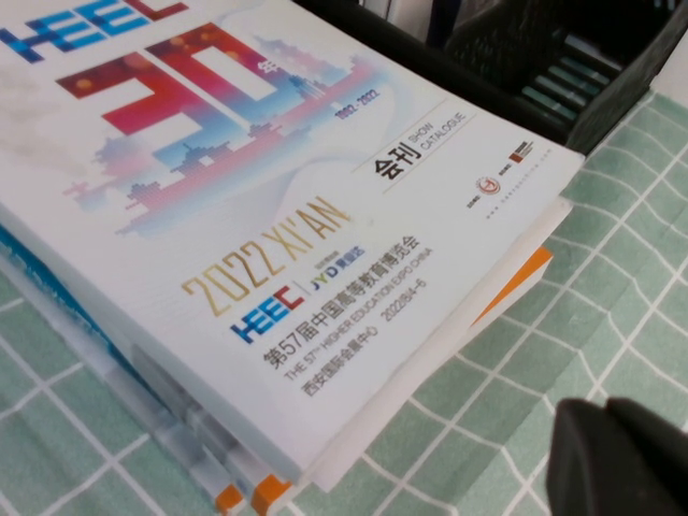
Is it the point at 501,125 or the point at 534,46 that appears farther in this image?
the point at 534,46

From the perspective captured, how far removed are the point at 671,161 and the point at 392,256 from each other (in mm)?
327

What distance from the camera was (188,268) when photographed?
0.805ft

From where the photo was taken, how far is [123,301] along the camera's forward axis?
0.233 meters

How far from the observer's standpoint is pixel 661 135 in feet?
1.659

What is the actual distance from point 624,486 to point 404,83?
28.8cm

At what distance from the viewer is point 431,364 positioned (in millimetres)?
247

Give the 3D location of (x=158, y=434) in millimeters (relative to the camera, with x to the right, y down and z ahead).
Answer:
(-76, 73, 281)

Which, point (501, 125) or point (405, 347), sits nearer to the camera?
point (405, 347)

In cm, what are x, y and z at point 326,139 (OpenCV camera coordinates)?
(-0.5, -6.0, 30.6)

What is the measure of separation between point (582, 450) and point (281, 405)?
0.433 feet

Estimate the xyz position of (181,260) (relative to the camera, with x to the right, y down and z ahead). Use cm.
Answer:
(-5.9, -0.2, 24.7)

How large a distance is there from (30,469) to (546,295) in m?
0.275

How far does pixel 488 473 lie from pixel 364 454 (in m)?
0.057

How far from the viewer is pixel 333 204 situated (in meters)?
0.278

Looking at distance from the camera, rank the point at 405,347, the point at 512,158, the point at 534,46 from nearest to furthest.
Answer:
the point at 405,347, the point at 512,158, the point at 534,46

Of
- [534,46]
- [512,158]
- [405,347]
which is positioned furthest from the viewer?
[534,46]

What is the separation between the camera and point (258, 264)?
0.250m

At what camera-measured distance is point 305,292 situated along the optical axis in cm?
24.5

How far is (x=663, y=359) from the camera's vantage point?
1.198 ft

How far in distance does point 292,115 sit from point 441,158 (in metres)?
0.074

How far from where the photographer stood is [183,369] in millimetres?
220
